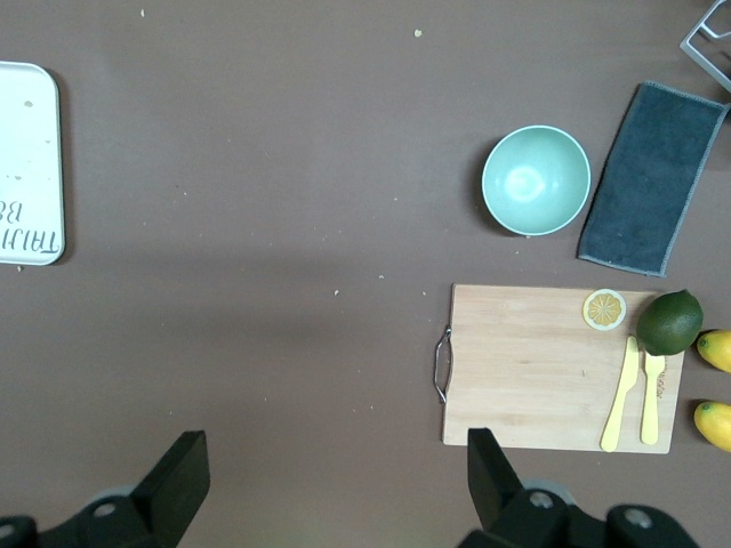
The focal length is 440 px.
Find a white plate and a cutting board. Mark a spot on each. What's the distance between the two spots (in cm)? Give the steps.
White plate: at (31, 187), depth: about 60.2 cm
Cutting board: at (533, 377), depth: about 62.0 cm
Offset across the image: about 74.5 cm
Depth offset = 62.0 - 60.2 = 1.8 cm
Total distance = sqrt(offset across the image^2 + depth offset^2) = sqrt(74.5^2 + 1.8^2) = 74.5 cm
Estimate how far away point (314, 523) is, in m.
0.677
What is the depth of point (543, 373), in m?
0.620
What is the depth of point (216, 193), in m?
0.602
